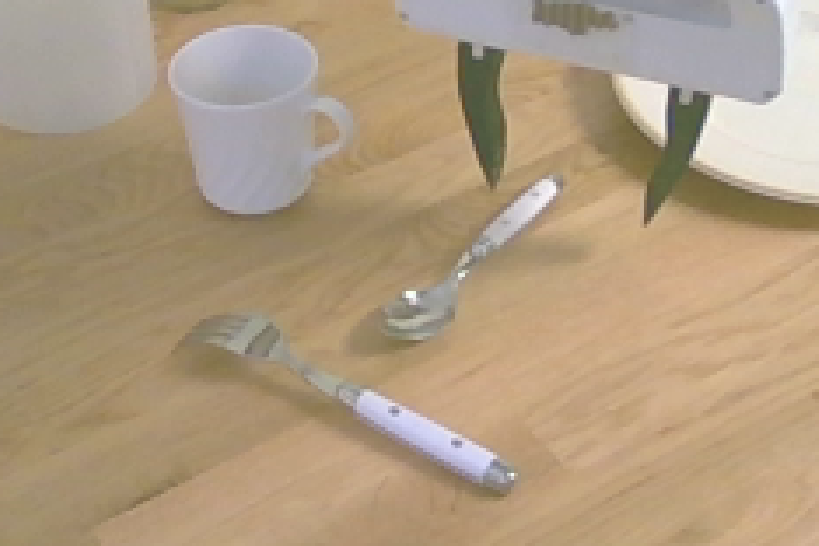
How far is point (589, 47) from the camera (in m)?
0.68
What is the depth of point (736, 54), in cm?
64.3
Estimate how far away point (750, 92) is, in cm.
65.2
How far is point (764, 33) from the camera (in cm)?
62.6
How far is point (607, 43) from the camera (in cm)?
67.0
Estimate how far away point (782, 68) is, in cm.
63.8
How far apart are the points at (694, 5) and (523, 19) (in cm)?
8.7
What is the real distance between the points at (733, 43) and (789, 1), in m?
0.03
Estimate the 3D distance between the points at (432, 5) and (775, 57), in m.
0.17
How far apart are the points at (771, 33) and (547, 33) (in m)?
0.11
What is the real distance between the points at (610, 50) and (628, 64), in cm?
1.1
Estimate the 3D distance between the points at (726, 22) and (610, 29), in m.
0.06
